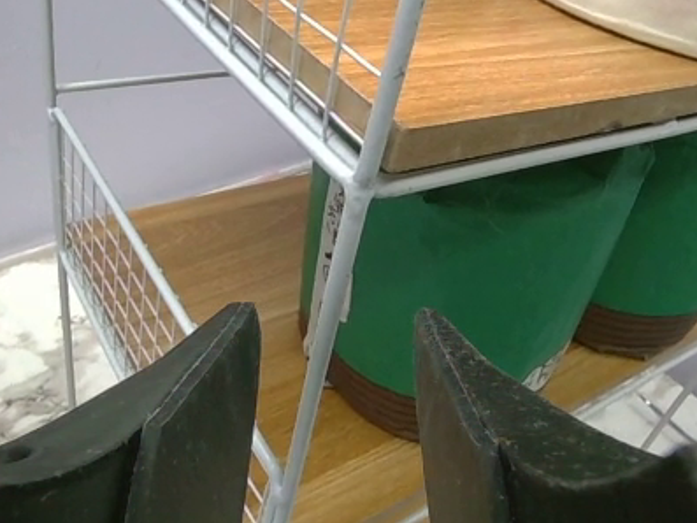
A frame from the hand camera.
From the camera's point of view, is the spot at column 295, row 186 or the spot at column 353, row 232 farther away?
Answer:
spot at column 295, row 186
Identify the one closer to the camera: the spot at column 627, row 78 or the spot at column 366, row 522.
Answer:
spot at column 627, row 78
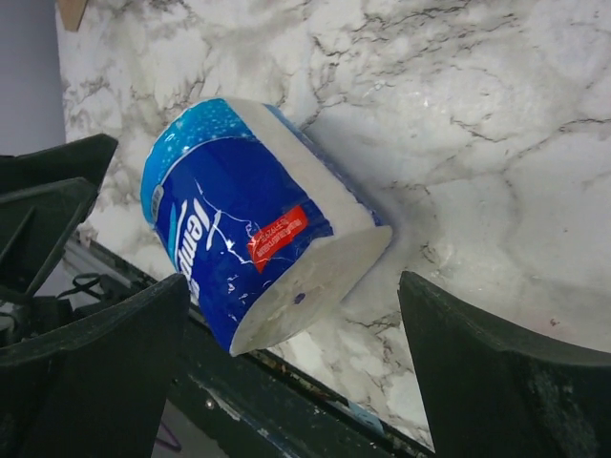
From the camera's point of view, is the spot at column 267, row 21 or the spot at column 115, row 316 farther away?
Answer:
spot at column 267, row 21
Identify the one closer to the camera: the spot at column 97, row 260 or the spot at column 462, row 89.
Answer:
spot at column 462, row 89
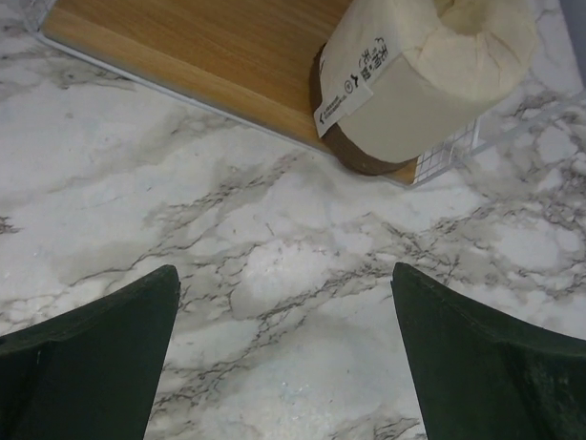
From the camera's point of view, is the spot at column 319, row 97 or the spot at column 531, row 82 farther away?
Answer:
spot at column 531, row 82
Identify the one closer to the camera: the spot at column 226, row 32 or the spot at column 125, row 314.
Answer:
spot at column 125, row 314
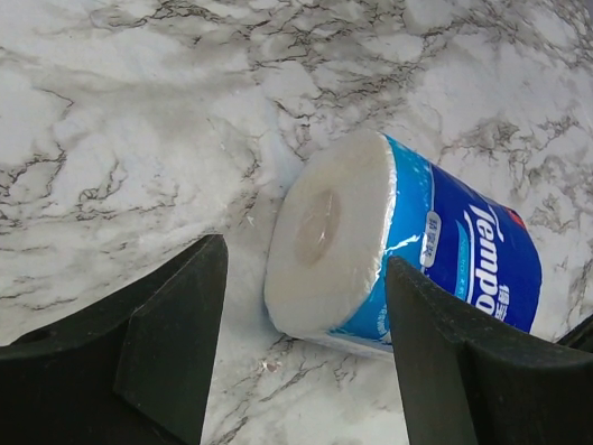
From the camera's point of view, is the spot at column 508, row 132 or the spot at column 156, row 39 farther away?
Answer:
spot at column 508, row 132
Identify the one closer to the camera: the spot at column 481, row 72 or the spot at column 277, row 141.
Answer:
spot at column 277, row 141
